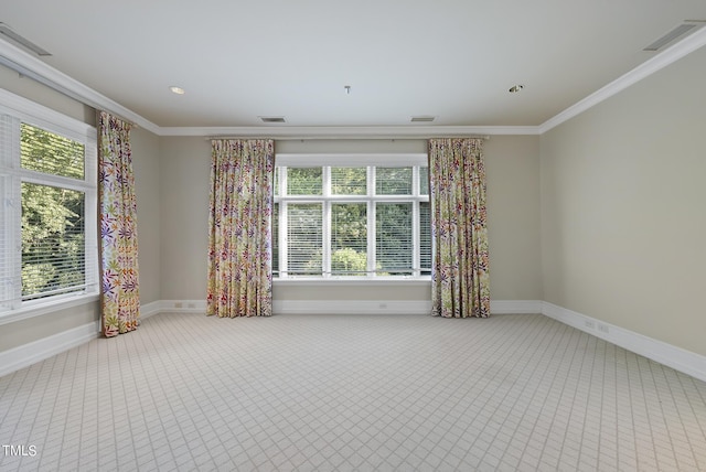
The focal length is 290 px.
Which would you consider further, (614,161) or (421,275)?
(421,275)

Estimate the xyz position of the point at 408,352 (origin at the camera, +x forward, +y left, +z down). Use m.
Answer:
(3.10, -0.59, 1.22)

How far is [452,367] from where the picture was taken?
273cm

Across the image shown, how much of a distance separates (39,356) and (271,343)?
2186 millimetres

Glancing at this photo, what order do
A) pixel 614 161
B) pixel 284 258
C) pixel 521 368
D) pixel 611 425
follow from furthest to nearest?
pixel 284 258
pixel 614 161
pixel 521 368
pixel 611 425

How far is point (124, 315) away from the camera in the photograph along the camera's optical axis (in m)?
3.71

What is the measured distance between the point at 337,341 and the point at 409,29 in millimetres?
3148

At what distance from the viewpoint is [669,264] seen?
2.76m

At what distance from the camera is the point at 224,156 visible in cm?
453

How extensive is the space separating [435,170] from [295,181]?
7.27 ft

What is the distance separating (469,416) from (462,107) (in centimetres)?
349

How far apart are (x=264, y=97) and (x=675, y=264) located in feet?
14.9

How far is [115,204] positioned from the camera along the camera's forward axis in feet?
12.1

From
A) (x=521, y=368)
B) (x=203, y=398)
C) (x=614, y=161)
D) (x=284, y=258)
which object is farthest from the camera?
(x=284, y=258)

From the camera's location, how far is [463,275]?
14.5 feet

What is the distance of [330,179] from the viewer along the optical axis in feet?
15.6

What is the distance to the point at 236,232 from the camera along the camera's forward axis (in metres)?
4.48

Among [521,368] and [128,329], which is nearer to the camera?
[521,368]

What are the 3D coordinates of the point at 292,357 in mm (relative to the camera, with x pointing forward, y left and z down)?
(2982, 609, 1234)

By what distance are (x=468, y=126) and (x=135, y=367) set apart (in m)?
5.07

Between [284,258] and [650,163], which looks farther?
[284,258]

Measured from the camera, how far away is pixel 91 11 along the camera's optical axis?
7.17 feet

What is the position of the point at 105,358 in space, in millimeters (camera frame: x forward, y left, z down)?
(2924, 2458, 1221)
